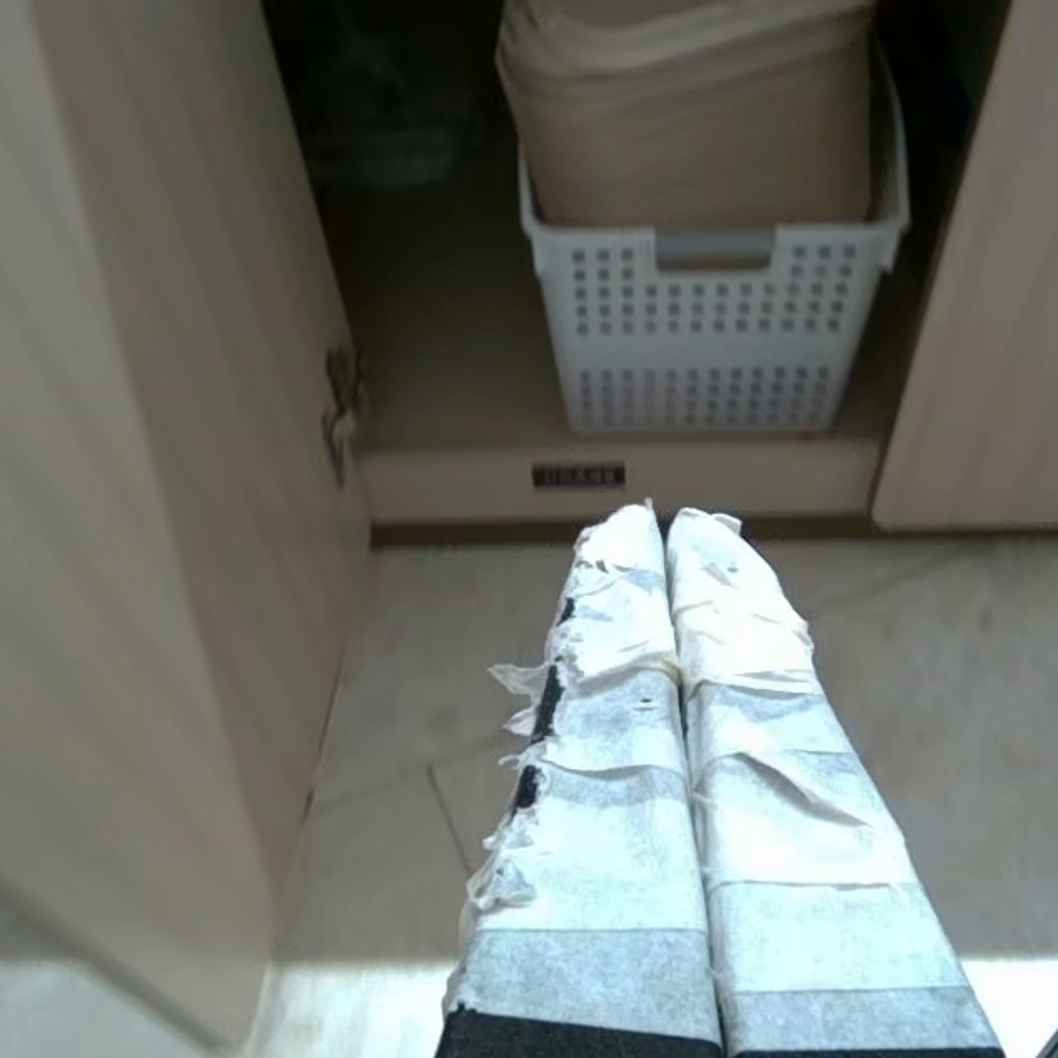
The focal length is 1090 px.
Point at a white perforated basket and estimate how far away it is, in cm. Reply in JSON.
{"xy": [708, 344], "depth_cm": 79.9}
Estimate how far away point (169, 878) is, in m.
0.554
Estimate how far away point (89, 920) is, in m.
0.479
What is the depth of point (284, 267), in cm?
67.0
